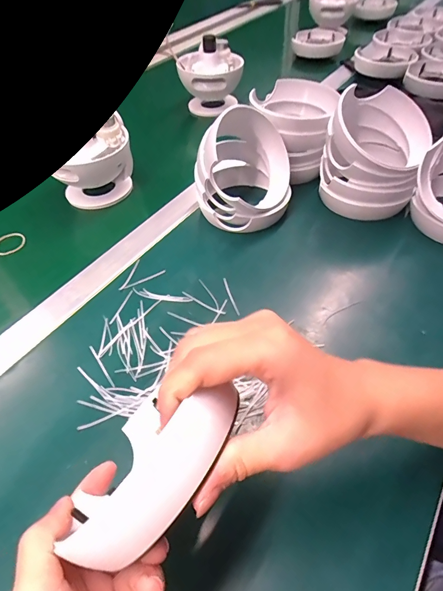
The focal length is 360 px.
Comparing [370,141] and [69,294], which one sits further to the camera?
[370,141]

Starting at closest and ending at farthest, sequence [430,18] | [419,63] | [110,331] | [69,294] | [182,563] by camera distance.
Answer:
[182,563]
[110,331]
[69,294]
[419,63]
[430,18]

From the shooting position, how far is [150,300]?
0.378 metres

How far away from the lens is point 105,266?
41.7cm

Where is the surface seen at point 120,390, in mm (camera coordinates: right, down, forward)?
(-86, 82, 312)

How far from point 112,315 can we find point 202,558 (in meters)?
0.222

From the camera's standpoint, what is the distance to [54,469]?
27.2 cm

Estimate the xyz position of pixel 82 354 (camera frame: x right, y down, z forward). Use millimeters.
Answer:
(-129, 55, 338)

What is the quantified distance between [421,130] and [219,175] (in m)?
0.252

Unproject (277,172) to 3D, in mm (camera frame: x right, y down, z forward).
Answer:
(71, -156, 463)

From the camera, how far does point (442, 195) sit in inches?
18.88

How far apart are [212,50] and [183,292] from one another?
1.594ft

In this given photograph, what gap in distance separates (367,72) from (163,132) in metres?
0.432

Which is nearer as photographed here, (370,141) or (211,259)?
(211,259)

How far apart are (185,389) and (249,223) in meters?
0.303

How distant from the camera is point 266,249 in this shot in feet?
1.383

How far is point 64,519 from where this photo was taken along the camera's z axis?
6.95 inches

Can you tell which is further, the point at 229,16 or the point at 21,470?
the point at 229,16

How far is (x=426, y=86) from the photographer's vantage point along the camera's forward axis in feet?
2.148

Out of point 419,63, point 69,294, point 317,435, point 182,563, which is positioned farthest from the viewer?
point 419,63

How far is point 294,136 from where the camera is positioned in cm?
45.1

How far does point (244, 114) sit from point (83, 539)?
0.431 m

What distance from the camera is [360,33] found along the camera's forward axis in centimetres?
108.3
